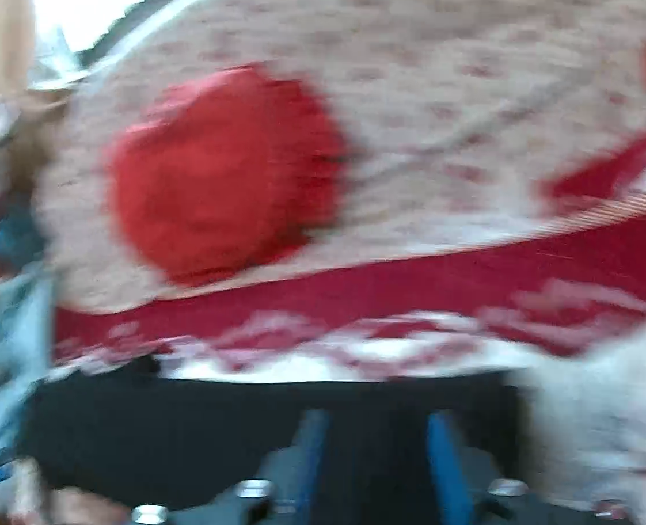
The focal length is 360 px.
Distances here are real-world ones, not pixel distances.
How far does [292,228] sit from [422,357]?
32.0 centimetres

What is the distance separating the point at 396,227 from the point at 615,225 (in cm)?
29.2

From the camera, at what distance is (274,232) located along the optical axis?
1.611ft

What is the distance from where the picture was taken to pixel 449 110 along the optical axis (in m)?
0.439

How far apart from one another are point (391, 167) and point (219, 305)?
0.287m

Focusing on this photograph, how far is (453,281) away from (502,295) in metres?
0.047

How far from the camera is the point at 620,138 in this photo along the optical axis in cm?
33.8

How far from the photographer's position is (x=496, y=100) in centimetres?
41.2

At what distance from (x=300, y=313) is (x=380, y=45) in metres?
0.429

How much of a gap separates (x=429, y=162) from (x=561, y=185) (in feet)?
0.585

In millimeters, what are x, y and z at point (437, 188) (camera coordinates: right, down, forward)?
(153, -106, 464)

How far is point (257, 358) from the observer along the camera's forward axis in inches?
11.62

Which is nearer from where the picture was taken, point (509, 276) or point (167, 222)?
point (509, 276)

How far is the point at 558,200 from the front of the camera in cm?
35.3

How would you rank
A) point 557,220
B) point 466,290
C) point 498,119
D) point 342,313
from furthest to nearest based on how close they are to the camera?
point 498,119
point 557,220
point 342,313
point 466,290

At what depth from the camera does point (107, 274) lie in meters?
0.719

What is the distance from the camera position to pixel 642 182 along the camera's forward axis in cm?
26.4

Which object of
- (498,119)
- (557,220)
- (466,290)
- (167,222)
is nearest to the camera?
(466,290)

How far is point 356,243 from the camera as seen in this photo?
47.5cm

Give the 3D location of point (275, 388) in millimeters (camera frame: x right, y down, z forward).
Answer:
(-34, 85, 233)

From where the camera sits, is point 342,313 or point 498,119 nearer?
point 342,313

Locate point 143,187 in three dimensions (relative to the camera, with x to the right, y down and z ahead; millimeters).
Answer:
(-275, -124, 490)

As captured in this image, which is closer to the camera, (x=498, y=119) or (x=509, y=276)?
(x=509, y=276)
